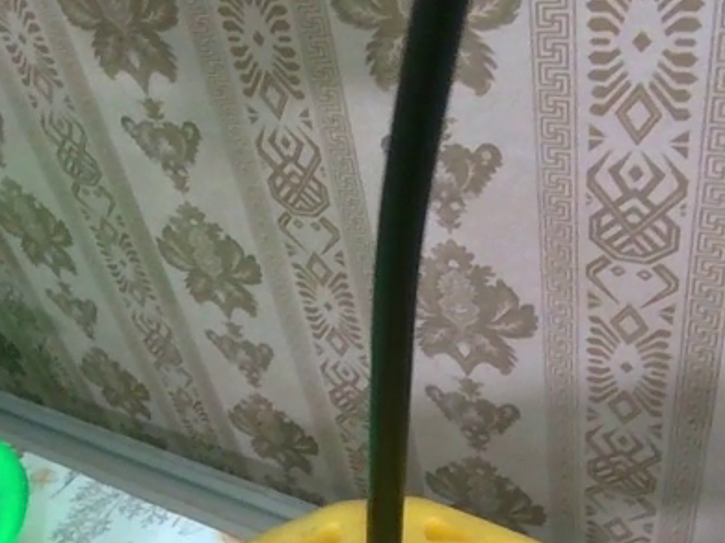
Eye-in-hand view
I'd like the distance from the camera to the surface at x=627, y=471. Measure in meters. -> The surface at x=627, y=471 has a depth from the camera of 0.325 meters.
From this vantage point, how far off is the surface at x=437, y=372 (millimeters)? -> The z-distance from the camera to the surface at x=437, y=372 is 345 millimeters.
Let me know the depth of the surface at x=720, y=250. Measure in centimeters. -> From the viewpoint of this photo, the surface at x=720, y=250 is 23.9 centimeters away.
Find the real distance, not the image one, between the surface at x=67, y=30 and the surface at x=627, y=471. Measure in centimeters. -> The surface at x=67, y=30 and the surface at x=627, y=471 sit about 32.0 centimeters from each other.
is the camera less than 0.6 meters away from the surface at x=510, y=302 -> Yes.
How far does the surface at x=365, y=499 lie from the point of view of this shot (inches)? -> The camera is separated from the surface at x=365, y=499 by 17.9 inches.
